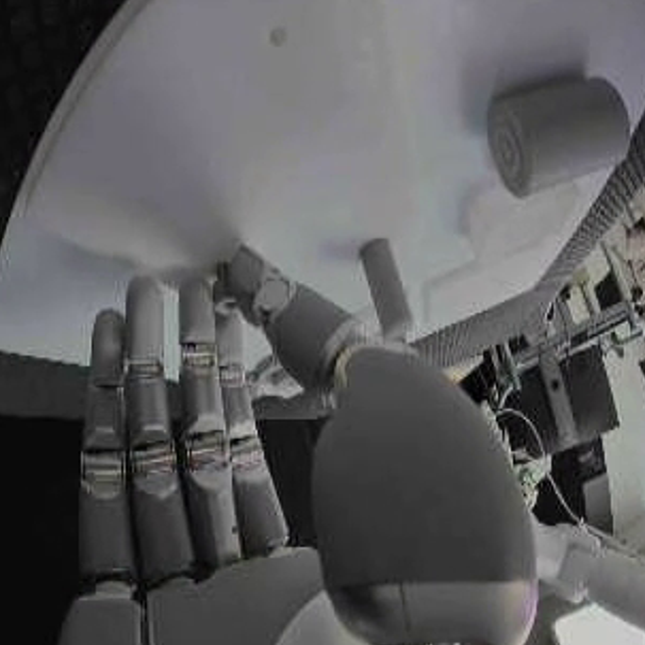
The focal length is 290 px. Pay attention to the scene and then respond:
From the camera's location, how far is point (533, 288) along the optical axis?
1.158 feet

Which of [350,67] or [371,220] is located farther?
[371,220]

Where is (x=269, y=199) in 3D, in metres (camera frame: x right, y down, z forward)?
(-0.019, -0.037, 0.102)

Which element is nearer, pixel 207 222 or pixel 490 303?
pixel 207 222

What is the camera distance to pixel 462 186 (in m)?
0.138

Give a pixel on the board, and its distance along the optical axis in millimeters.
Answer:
(343, 69), 71 millimeters

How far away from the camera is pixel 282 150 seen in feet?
0.287

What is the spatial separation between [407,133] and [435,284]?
15.5 cm

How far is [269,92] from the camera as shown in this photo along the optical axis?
0.229 ft

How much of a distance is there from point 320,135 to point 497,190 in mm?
117

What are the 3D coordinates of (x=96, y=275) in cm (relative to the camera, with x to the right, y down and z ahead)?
(-9.7, -2.1, 10.2)

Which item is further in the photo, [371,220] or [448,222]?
[448,222]

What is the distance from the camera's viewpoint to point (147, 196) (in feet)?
0.262

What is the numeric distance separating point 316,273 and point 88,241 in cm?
10.6

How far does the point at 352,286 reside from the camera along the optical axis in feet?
0.588

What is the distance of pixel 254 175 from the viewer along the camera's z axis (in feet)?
0.299

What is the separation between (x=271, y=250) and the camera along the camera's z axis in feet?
0.411

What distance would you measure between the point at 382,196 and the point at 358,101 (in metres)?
0.044

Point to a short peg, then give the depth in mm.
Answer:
[392, 284], 132 mm
